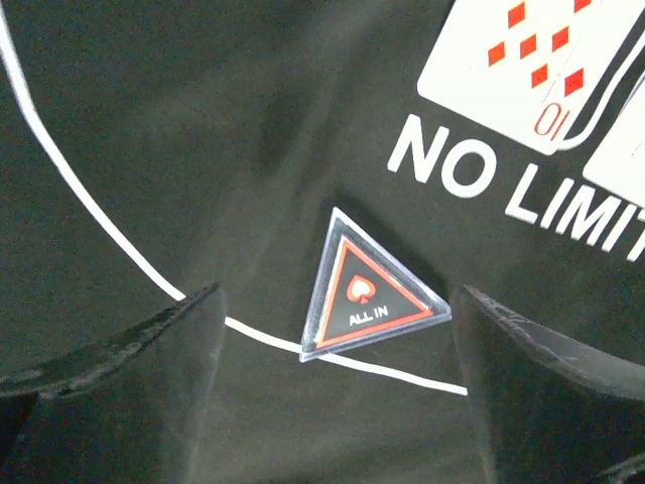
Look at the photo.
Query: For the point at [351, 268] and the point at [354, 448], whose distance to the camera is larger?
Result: the point at [354, 448]
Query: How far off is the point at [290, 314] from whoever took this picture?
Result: 7.7 in
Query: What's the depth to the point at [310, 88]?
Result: 6.2 in
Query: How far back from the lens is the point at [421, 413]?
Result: 8.8 in
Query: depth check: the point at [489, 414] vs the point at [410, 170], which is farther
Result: the point at [410, 170]
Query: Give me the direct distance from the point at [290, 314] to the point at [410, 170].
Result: 3.2 in
